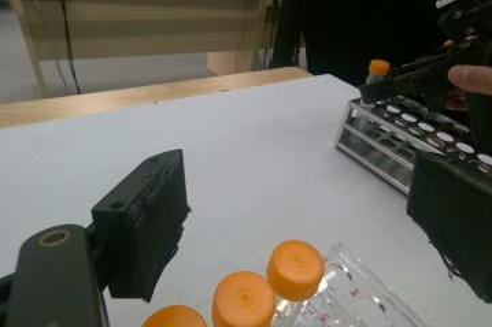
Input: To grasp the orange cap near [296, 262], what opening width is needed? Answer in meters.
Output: Best guess: 0.020 m.
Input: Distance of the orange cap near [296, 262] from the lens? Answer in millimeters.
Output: I'd say 112 mm.
